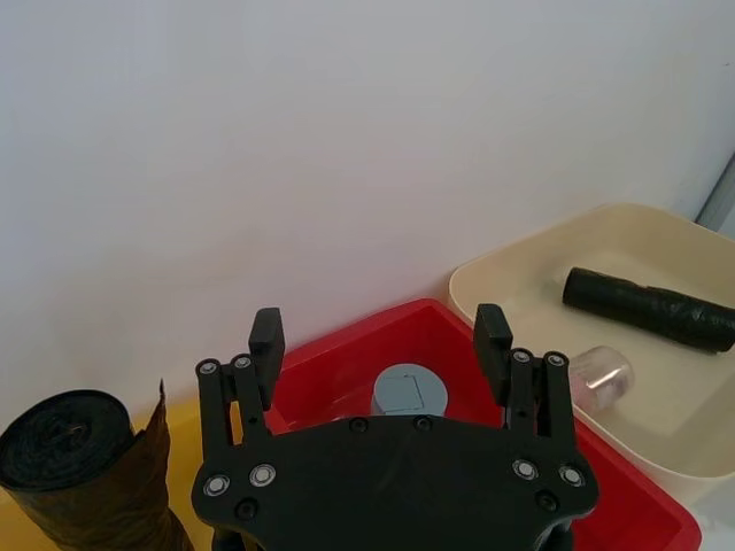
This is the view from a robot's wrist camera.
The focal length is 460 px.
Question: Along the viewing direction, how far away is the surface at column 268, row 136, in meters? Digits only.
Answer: 0.254

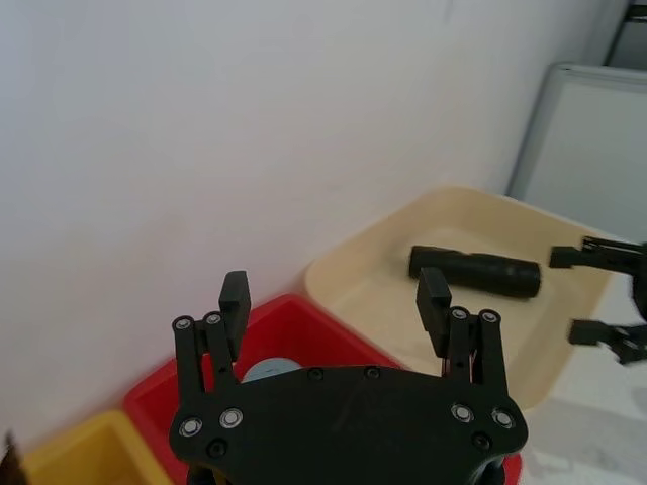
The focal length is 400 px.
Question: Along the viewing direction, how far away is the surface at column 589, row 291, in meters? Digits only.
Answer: 0.513

